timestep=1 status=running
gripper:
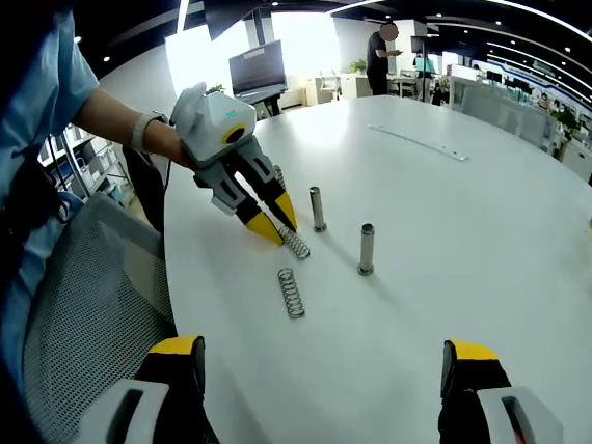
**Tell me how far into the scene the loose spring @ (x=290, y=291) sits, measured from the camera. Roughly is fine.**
Approximately 8 in.

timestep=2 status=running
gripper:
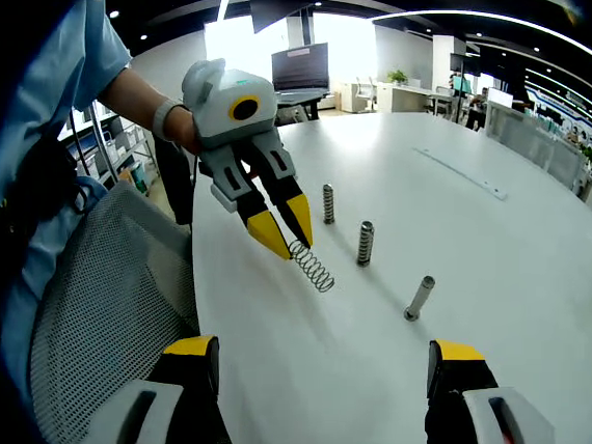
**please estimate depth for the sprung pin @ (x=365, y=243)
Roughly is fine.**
Approximately 9 in.

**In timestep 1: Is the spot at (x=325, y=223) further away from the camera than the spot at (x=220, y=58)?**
Nope.

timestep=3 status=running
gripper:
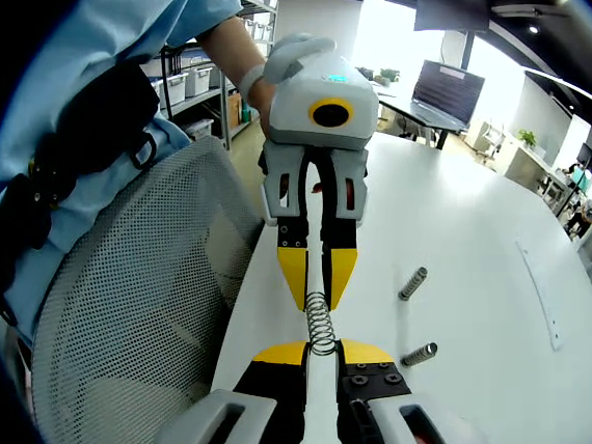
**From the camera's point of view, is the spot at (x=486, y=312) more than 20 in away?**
Nope.

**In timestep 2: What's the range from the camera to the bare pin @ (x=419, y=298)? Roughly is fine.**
Approximately 6 in.

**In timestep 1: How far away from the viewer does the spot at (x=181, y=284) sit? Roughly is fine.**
Approximately 10 in.

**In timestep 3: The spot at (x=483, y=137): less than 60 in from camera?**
Nope.

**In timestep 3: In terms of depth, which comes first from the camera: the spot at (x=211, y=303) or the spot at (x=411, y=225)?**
The spot at (x=211, y=303).

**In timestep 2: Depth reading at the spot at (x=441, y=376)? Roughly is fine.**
Approximately 2 in.

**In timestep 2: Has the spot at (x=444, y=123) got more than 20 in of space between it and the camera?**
Yep.

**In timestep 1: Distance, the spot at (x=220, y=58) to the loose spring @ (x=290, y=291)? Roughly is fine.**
Approximately 172 in.

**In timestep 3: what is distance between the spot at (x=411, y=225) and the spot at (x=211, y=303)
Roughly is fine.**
Approximately 14 in.

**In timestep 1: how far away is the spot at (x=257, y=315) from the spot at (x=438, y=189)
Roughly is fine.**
Approximately 13 in.

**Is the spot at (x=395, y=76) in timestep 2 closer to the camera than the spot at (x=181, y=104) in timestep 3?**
Nope.

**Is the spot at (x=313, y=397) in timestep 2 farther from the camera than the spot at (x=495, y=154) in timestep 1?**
Nope.

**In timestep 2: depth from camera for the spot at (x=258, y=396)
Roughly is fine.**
Approximately 6 in.

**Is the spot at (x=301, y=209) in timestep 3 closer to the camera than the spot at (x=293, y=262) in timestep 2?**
Yep.

